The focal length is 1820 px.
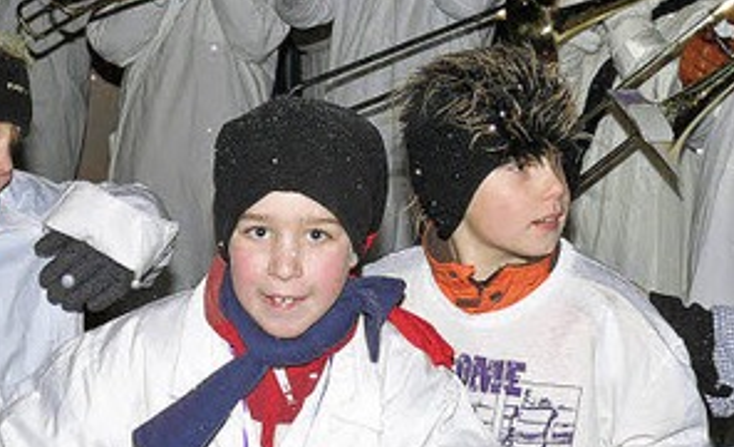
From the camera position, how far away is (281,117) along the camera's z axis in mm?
2592

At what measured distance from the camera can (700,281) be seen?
4.71m

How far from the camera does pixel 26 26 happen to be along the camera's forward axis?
8192 mm

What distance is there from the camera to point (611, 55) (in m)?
5.32

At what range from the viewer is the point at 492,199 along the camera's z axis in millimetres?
2938

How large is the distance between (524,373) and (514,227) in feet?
0.76

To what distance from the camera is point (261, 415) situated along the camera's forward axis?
8.35 feet

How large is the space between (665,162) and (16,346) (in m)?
2.26

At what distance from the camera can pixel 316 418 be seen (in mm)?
2515

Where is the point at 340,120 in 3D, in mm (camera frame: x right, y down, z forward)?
(-37, -147, 2610)

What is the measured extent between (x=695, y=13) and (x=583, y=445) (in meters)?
2.50

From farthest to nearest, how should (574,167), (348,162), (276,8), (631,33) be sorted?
(276,8), (631,33), (574,167), (348,162)

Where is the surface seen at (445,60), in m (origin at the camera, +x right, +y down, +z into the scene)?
(0.13, -0.27, 3.03)

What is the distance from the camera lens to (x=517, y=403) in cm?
293

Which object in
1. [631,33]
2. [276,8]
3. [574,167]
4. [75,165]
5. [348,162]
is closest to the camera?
[348,162]

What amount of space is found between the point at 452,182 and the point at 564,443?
45 centimetres

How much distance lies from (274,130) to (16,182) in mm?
1150

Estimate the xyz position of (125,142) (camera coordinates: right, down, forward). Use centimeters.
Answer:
(-88, -29, 658)

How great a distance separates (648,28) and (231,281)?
9.24 ft

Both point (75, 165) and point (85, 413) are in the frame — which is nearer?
point (85, 413)

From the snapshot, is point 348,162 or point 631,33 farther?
point 631,33

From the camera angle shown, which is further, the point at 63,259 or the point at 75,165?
the point at 75,165

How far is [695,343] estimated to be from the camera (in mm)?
2956
